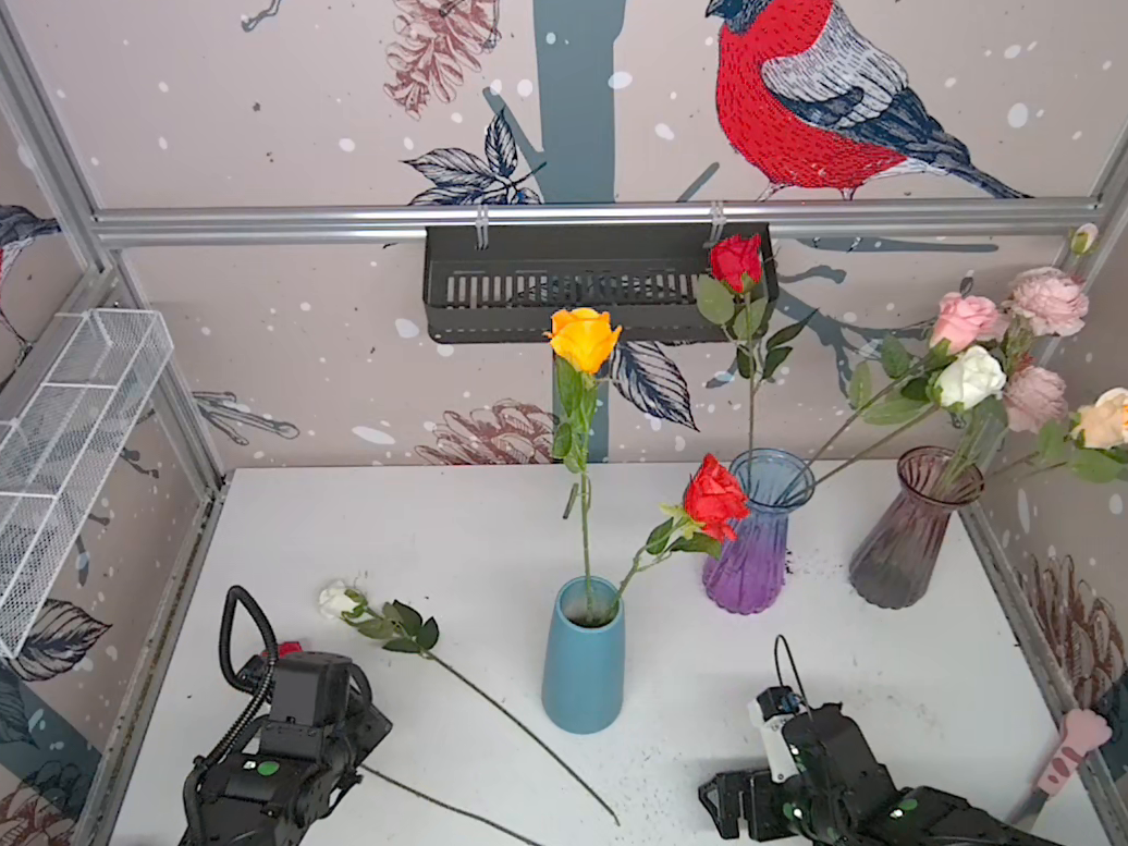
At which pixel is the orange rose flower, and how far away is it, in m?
(579, 339), 0.733 m
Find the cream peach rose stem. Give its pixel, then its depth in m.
(1101, 439), 0.691 m
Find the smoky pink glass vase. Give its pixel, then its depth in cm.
(895, 556), 101.4 cm
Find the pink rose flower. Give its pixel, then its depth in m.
(961, 322), 0.775 m
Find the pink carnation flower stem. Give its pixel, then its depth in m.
(1034, 397), 0.863 m
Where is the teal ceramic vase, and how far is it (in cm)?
(583, 694), 94.4 cm
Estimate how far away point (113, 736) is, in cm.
101.4
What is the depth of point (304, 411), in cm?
121.6
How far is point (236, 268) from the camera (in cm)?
103.5
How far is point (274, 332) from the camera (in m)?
1.108
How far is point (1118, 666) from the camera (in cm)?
94.3
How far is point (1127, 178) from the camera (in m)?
0.909
